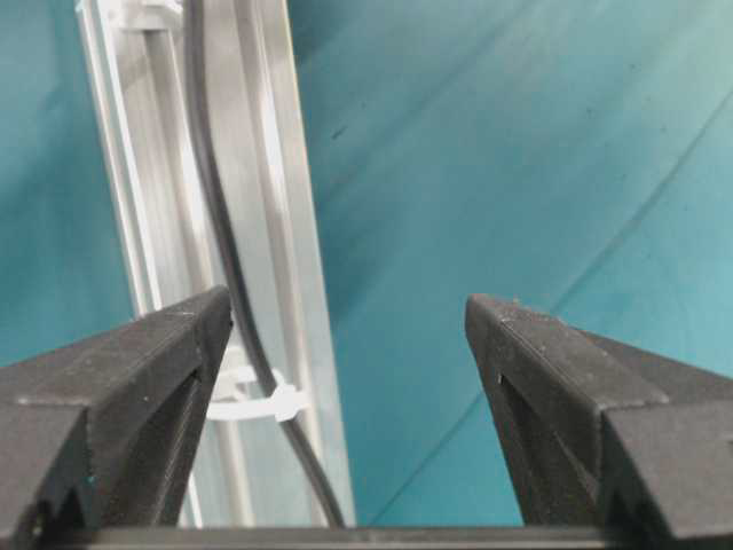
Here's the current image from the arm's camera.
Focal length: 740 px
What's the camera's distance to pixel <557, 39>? 33.5 cm
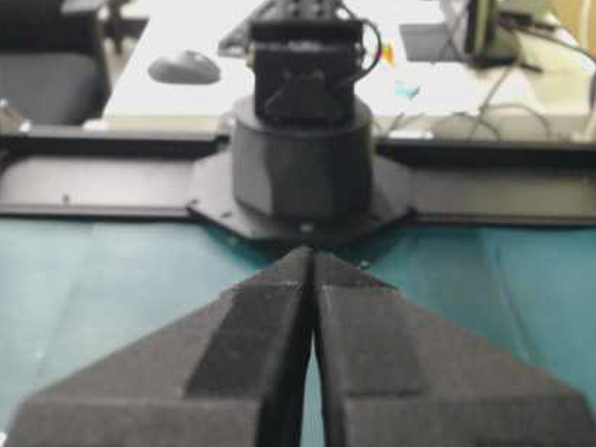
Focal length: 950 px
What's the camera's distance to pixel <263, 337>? 10.7 cm
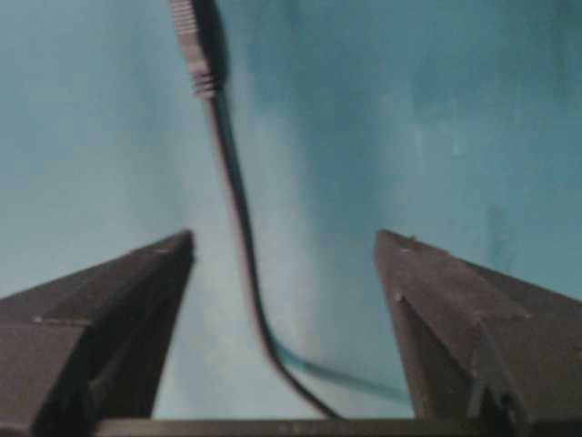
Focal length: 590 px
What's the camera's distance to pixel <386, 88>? 20.4 cm
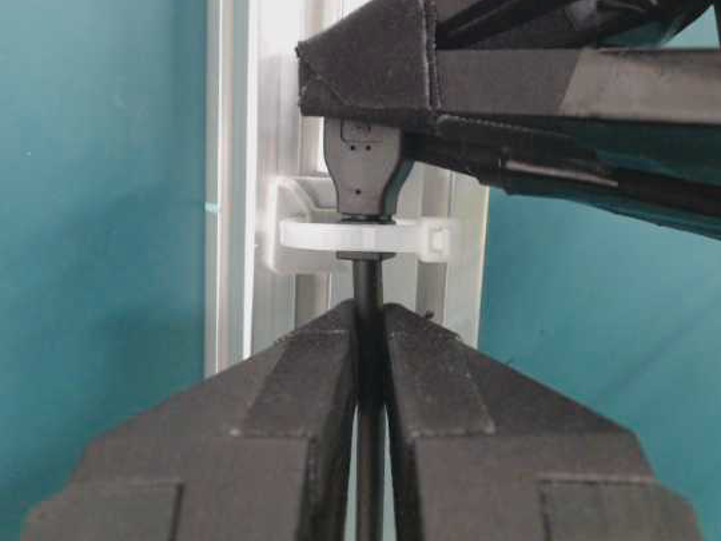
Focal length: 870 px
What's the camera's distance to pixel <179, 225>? 19.2 cm
